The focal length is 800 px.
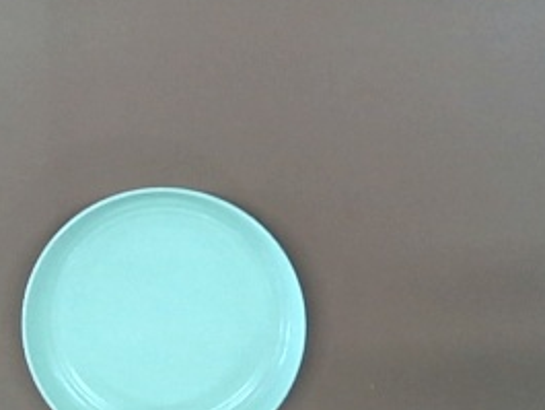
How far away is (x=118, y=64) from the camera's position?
549 millimetres

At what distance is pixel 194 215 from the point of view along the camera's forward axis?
562 millimetres

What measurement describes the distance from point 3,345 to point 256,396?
18.9 centimetres

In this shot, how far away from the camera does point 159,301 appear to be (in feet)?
1.872

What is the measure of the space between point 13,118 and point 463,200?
0.325 metres

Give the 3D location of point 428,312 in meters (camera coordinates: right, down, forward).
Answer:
(0.112, 0.078, 0.591)

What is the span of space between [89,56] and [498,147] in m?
0.295

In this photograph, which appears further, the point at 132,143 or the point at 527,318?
the point at 527,318

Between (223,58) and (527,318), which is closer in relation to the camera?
(223,58)

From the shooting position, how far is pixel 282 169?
56.8 cm

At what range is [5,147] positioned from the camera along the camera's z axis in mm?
549

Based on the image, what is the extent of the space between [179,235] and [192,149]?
0.203 feet

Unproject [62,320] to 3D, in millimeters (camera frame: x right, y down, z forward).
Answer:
(-151, 83, 563)

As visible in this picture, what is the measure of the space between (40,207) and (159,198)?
0.286ft

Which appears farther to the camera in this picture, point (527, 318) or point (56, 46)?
point (527, 318)

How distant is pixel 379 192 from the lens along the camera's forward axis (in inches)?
22.69

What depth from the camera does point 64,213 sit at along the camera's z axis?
22.02 inches

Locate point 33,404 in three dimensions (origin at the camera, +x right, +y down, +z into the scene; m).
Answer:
(-0.177, 0.148, 0.576)

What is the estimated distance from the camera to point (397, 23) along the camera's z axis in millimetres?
562

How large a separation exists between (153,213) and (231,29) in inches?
5.47

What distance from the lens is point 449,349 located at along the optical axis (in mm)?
597
